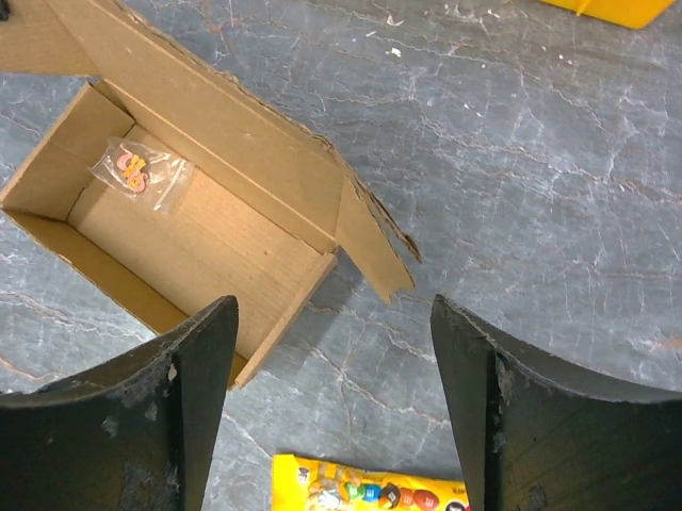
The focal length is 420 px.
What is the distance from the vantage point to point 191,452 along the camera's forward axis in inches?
4.06

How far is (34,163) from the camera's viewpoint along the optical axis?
24.5 cm

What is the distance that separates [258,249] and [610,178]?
0.246m

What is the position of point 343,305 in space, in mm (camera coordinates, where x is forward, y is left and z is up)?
(280, -3, -33)

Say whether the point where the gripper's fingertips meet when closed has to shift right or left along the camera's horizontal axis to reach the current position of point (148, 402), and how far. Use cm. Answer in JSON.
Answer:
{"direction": "left", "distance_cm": 3.5}

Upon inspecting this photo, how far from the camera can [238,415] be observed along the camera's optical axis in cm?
27.4

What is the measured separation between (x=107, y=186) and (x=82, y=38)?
109 mm

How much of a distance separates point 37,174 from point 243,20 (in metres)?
0.177

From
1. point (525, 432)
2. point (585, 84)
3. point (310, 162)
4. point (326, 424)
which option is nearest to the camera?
point (525, 432)

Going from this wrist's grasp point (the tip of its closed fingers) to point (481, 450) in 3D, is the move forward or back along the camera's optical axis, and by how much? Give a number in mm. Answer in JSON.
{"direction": "back", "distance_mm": 48}

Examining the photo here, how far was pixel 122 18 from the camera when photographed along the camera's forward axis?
0.539 feet

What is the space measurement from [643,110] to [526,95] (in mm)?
81

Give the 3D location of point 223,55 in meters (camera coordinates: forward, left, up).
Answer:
(0.304, 0.085, 0.147)

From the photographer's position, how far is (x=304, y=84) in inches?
11.78

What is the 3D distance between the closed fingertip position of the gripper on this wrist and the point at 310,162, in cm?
5.7

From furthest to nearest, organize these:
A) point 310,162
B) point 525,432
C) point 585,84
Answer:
point 585,84 → point 310,162 → point 525,432

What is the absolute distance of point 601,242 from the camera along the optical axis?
0.278m

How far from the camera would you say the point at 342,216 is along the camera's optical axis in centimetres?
18.8

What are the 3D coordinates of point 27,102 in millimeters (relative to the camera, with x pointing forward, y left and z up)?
(306, 232, 114)

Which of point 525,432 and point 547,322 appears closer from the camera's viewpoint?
point 525,432

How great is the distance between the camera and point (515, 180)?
0.936ft

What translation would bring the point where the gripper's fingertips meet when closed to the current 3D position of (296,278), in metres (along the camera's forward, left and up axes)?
(0.132, 0.026, 0.003)

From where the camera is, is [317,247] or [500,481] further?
[317,247]

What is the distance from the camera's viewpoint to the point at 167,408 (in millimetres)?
90

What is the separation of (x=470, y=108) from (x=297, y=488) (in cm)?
27.6

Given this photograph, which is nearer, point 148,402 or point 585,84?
point 148,402
